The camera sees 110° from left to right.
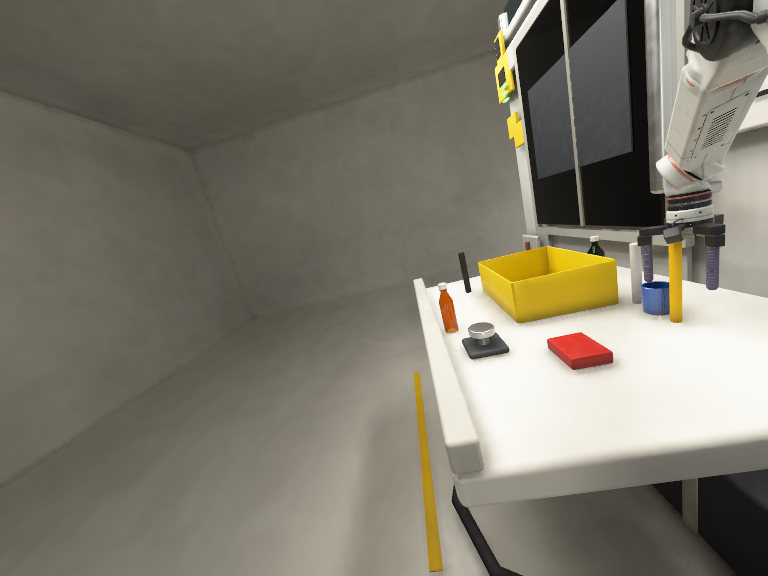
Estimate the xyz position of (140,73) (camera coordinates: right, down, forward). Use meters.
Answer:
(-2.715, -2.391, 3.006)

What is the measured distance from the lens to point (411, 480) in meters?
1.335

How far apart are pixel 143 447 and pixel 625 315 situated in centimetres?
325.8

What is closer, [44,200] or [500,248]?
[44,200]

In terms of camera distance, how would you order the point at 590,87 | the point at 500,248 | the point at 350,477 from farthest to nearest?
the point at 500,248, the point at 350,477, the point at 590,87

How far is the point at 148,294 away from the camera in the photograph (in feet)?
12.331

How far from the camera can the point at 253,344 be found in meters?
4.140

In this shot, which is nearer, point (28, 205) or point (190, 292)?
point (28, 205)

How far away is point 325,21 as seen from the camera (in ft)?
9.749

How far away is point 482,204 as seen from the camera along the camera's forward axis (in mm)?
5066

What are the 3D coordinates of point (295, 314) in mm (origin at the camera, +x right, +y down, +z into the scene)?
(-1745, 522, 5317)

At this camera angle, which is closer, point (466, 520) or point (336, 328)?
point (466, 520)

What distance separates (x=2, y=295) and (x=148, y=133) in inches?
120.59

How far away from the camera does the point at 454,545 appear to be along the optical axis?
1034mm

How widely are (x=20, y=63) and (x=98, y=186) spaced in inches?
49.34

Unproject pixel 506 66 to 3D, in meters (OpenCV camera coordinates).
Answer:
(0.742, -1.341, 1.633)

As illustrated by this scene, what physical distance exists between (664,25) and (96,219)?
16.436ft

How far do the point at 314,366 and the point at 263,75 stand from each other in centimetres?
382.6

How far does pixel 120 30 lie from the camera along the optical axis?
245.7cm

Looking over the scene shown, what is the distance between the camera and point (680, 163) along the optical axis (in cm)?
51.3

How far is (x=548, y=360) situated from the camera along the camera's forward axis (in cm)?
60.1

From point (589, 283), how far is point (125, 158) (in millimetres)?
5643

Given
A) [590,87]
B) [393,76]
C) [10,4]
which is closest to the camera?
[590,87]
